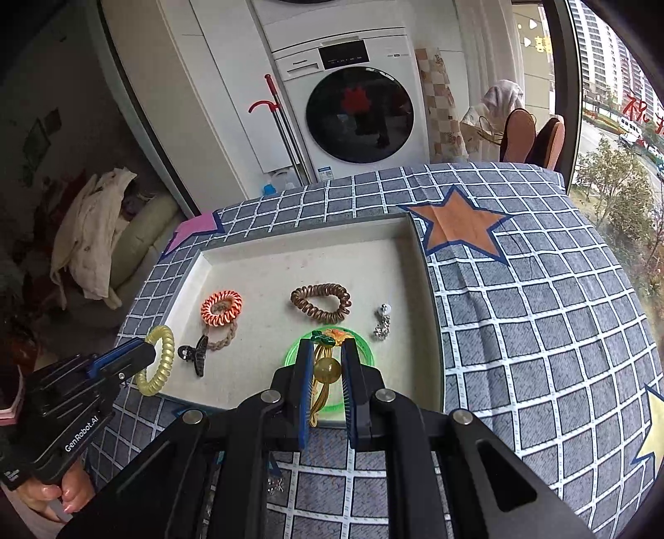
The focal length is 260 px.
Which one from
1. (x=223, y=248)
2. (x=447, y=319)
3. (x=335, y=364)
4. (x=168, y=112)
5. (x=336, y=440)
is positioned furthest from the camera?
(x=168, y=112)

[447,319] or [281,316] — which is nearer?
[447,319]

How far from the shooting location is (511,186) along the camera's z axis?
0.299 meters

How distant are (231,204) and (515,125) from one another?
1.131 m

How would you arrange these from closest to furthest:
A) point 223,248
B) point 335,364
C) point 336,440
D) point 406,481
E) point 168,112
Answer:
point 406,481 → point 335,364 → point 336,440 → point 223,248 → point 168,112

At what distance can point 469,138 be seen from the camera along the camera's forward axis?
0.725m

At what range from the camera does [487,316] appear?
7.59 inches

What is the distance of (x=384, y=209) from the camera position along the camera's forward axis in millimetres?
330

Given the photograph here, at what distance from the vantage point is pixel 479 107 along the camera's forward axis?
0.619 m

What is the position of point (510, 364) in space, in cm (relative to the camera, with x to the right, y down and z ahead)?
(15.1, 6.6, 16.0)

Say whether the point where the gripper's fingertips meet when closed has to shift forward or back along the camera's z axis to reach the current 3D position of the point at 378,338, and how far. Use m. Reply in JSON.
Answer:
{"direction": "forward", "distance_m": 0.086}

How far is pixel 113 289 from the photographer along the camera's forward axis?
2.876ft

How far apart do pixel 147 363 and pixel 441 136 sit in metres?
1.407

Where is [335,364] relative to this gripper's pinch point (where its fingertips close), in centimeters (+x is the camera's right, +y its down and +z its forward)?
(0.4, 0.1, -1.5)

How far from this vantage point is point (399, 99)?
890mm

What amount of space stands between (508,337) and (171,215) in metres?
1.260

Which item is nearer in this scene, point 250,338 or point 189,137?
point 250,338

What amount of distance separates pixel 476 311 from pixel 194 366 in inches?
11.50

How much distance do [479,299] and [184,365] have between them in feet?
1.036

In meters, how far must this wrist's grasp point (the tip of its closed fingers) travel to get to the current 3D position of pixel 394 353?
0.095

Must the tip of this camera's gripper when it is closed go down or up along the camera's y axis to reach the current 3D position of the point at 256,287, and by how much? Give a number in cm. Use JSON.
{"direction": "up", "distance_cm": 3.2}

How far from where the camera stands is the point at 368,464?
0.150 m

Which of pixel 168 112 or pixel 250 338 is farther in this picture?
pixel 168 112

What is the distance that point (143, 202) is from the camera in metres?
0.953

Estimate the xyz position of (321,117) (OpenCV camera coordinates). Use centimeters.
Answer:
(-1.8, -75.6, 98.6)

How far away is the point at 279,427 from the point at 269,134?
1302mm

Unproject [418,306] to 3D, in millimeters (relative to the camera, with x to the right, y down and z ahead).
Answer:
(84, 21, 220)
